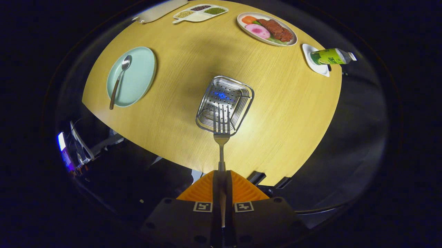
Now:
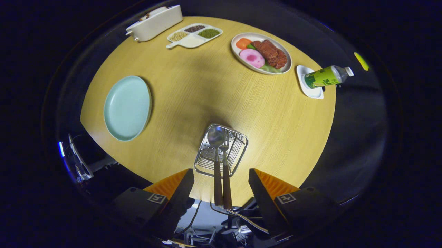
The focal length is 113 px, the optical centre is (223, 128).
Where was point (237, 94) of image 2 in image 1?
[242, 58]
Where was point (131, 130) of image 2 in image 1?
[132, 94]
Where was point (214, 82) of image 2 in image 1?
[220, 47]
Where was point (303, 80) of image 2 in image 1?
[309, 57]
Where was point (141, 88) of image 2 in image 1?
[147, 55]
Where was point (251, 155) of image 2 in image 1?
[255, 121]
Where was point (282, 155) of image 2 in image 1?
[287, 124]
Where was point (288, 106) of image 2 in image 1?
[294, 75]
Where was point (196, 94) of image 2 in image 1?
[201, 58]
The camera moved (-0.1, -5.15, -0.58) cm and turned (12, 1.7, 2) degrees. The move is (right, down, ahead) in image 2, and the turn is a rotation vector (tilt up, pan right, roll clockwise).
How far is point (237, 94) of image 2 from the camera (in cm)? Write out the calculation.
Same point in image 1: (242, 58)
Lens distortion: too large to triangulate
Estimated depth ≈ 27.4 cm
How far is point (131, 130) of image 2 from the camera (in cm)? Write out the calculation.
Same point in image 1: (132, 94)
Lens distortion: too large to triangulate
Estimated depth ≈ 24.6 cm
